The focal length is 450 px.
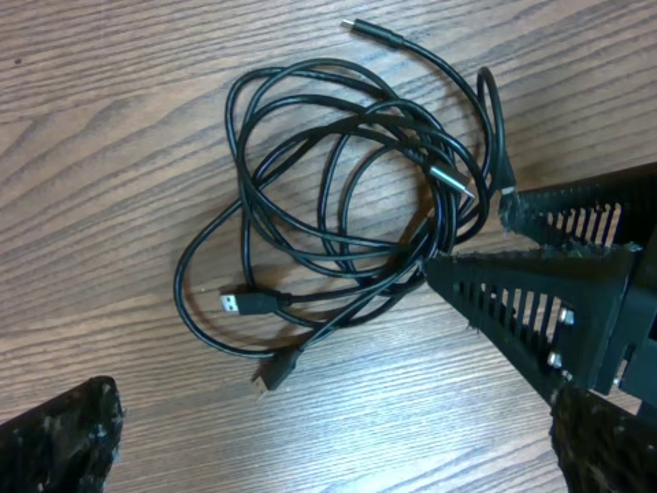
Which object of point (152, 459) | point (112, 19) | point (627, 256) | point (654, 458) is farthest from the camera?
point (152, 459)

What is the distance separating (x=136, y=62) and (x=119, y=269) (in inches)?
4.90

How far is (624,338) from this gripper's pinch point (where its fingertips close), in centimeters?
9.7

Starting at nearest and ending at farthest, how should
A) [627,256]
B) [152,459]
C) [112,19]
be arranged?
[627,256] < [112,19] < [152,459]

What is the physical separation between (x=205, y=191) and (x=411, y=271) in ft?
0.450

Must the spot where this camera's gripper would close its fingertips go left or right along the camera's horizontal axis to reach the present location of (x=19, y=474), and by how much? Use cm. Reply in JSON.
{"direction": "left", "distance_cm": 4.9}

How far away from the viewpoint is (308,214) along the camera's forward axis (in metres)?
0.279

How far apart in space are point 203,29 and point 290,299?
16.8 centimetres

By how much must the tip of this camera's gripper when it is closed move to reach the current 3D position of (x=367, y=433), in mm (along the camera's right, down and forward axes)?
(25, 96, 213)

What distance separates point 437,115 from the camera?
0.886 feet

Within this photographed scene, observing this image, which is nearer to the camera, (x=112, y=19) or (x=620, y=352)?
(x=620, y=352)

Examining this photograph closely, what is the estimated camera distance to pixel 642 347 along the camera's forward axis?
0.134 metres

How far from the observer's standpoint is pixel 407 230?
28.2 cm

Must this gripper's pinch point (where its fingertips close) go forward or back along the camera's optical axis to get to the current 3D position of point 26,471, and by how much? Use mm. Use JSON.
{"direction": "back", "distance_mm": 26}

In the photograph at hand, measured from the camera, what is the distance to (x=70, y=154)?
269 mm

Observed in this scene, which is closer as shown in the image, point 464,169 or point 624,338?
point 624,338

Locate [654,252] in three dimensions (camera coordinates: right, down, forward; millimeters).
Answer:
(103, 2, 136)

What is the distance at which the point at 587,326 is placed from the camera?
0.141 m

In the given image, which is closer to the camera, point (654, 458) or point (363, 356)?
point (654, 458)

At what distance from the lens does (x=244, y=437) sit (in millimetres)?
306

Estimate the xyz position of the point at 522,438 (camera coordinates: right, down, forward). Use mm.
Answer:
(139, 138, 312)

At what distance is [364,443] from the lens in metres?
0.309

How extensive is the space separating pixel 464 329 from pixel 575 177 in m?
0.121

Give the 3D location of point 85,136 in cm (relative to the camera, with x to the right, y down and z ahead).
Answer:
(-14.4, -6.5, 26.8)

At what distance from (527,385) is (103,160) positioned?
31.4 centimetres

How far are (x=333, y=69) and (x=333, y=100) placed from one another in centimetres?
1.9

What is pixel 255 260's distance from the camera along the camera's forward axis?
0.284m
